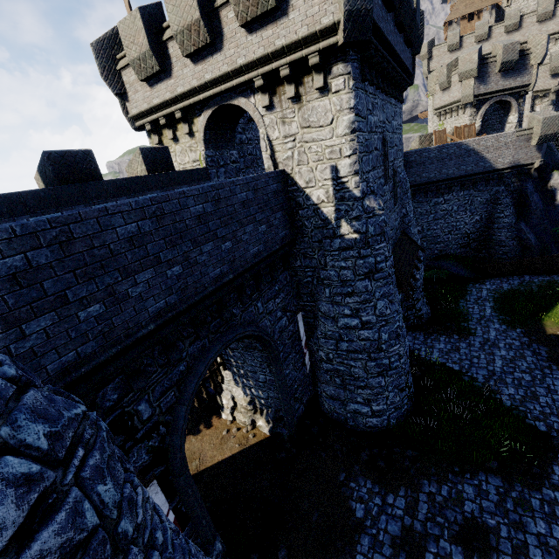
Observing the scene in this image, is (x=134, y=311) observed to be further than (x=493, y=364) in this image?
No

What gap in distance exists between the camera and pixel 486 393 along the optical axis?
499 inches

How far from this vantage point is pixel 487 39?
3556 cm

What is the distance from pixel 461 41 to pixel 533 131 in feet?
85.0

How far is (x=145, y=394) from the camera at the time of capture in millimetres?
6402

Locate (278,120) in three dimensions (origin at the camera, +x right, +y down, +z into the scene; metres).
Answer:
(-0.05, -5.58, 9.84)

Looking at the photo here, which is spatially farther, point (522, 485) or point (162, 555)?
point (522, 485)

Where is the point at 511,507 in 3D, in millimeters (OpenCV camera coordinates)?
(7253, 7144, 8742)

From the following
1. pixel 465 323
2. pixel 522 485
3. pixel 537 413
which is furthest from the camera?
pixel 465 323

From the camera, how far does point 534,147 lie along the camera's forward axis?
2162 centimetres

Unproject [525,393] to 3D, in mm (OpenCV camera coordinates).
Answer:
(10749, 4983, 12219)

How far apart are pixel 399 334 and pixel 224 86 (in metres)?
11.3

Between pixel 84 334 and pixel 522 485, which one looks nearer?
pixel 84 334

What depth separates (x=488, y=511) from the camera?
876cm

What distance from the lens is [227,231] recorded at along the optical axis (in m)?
7.86

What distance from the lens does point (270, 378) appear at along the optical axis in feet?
39.1

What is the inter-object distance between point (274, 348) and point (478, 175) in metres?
22.7

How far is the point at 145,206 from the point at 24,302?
263cm

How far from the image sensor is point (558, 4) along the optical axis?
31.8 m

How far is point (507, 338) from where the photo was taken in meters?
15.6

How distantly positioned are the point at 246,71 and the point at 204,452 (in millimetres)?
15569

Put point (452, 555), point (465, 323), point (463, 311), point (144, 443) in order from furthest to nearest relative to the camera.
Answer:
1. point (463, 311)
2. point (465, 323)
3. point (452, 555)
4. point (144, 443)

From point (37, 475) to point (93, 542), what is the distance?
85 cm
